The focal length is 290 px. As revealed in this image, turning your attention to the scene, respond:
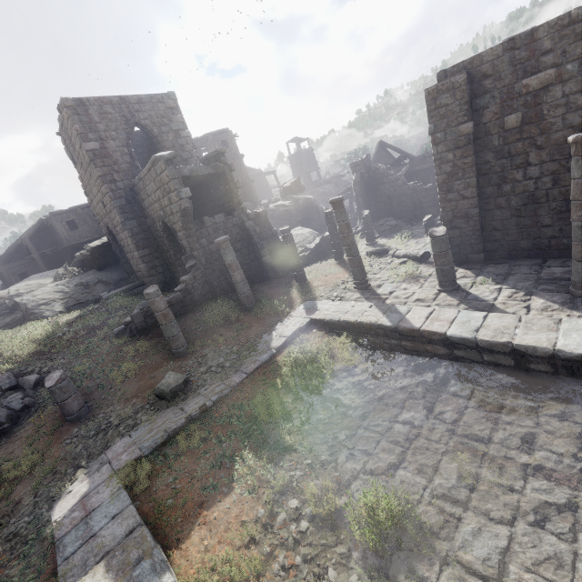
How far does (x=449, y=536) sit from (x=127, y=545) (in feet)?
16.4

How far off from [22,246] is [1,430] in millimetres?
29518

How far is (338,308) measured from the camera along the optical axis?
35.0 ft

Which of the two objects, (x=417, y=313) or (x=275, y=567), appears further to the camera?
(x=417, y=313)

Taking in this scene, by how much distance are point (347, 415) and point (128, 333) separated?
31.1ft

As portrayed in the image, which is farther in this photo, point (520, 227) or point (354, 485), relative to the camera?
point (520, 227)

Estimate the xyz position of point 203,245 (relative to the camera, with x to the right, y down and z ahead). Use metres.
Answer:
(-4.22, -2.21, 13.99)

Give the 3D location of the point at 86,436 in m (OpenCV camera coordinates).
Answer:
(-5.63, 4.00, 8.03)

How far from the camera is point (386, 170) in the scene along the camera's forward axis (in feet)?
72.5

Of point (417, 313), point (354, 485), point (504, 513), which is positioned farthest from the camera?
point (417, 313)

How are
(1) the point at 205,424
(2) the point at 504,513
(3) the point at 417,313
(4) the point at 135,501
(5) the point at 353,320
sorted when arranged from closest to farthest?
(2) the point at 504,513 < (4) the point at 135,501 < (1) the point at 205,424 < (3) the point at 417,313 < (5) the point at 353,320

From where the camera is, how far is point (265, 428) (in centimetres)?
699

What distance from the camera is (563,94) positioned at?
8289 millimetres

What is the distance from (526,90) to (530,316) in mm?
6923

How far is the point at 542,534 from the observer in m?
3.78

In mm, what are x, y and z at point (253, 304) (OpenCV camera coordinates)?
(-1653, 577, 12742)

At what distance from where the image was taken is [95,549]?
4926 mm

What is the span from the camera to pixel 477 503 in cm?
432

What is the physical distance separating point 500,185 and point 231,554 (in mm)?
12640

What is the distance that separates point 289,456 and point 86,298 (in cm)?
1899

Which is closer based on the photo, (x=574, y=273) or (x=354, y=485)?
(x=354, y=485)

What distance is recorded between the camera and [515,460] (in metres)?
4.70

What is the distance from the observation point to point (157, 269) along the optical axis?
1727 cm
